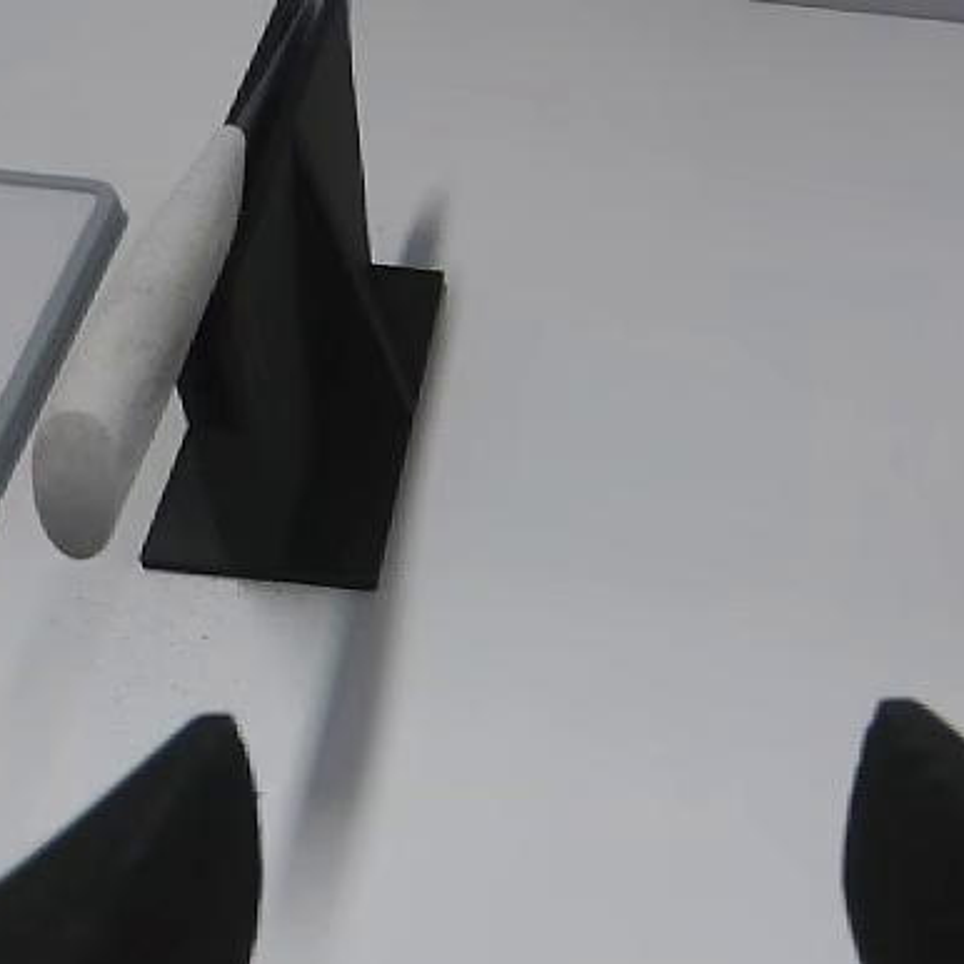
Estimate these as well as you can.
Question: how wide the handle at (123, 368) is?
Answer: Approximately 0.021 m

